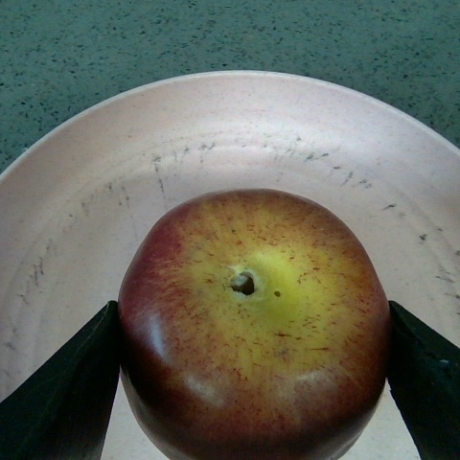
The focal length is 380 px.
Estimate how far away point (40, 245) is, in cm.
15.7
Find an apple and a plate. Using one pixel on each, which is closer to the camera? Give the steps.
Apple: at (254, 309), depth ≈ 8.2 cm
Plate: at (38, 256), depth ≈ 15.7 cm
Comparison: 8.2 < 15.7
Closer to the camera: apple
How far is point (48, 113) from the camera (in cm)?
19.2
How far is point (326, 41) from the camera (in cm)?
21.0
